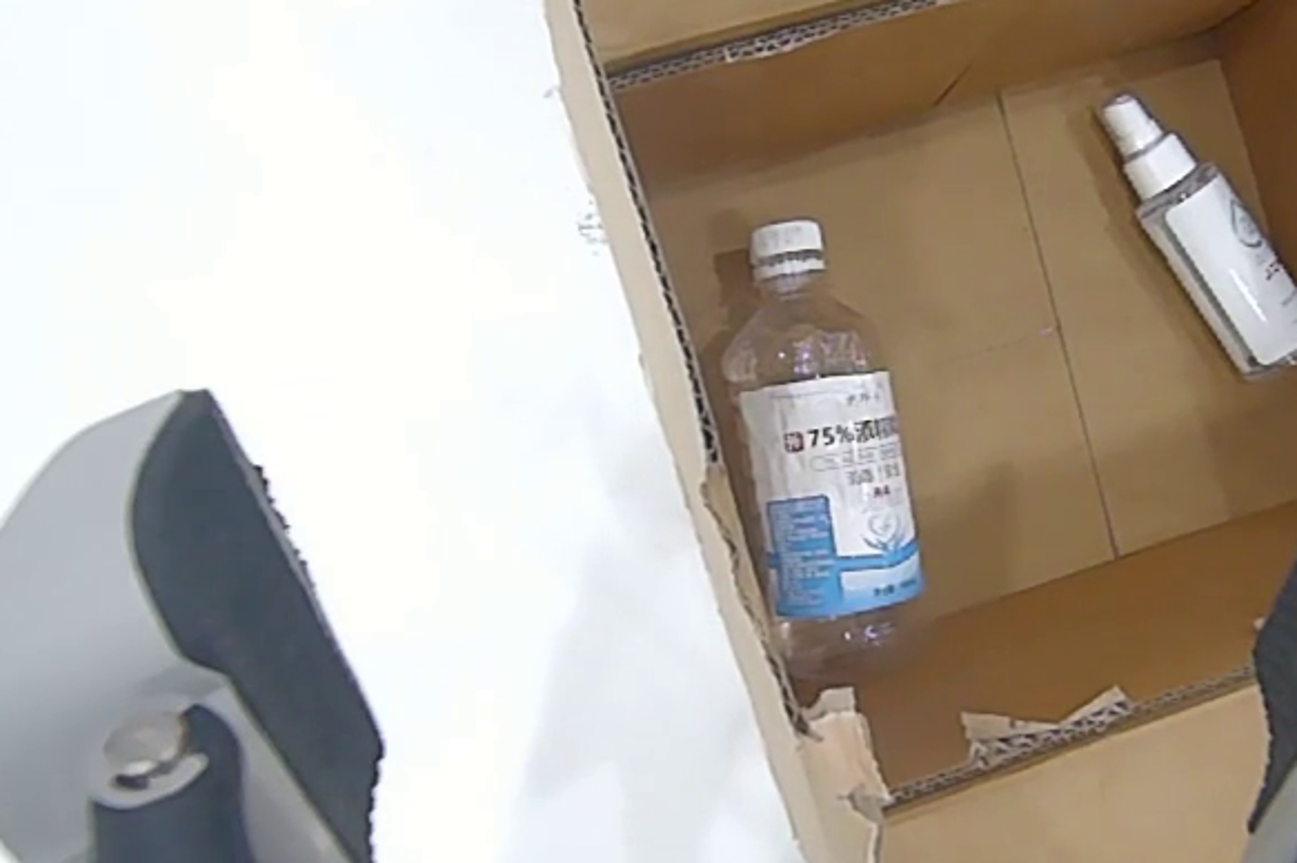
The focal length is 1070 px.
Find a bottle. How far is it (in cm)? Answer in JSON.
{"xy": [1193, 219], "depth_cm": 45.9}
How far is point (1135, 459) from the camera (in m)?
0.490
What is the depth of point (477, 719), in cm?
46.1
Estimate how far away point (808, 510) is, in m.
0.408
